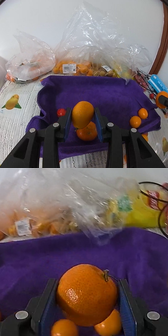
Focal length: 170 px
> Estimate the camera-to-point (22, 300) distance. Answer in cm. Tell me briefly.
Depth: 25.7 cm.
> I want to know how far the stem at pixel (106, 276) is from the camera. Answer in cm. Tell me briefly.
It's roughly 11.2 cm from the lens.
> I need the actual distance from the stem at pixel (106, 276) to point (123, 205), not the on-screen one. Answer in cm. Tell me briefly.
Best guess: 23.3 cm.
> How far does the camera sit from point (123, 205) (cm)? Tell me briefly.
Depth: 31.0 cm.
